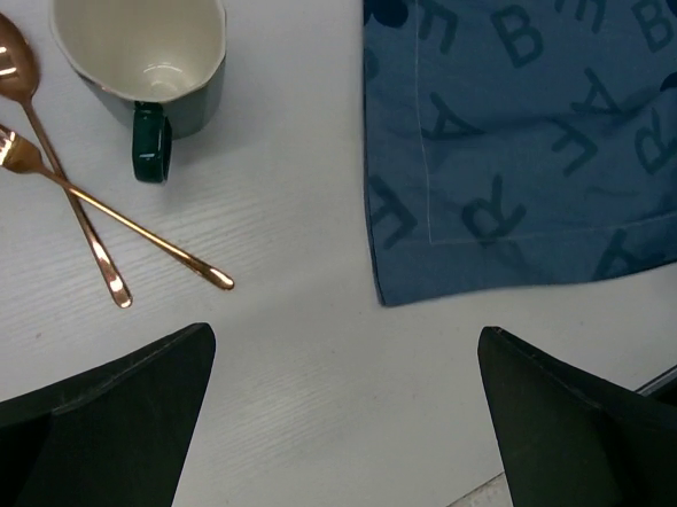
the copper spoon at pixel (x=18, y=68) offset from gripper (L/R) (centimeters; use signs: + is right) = -21.9
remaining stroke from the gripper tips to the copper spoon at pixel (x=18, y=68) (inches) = 8.2
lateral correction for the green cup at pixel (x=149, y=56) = left
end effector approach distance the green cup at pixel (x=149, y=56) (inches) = 7.2
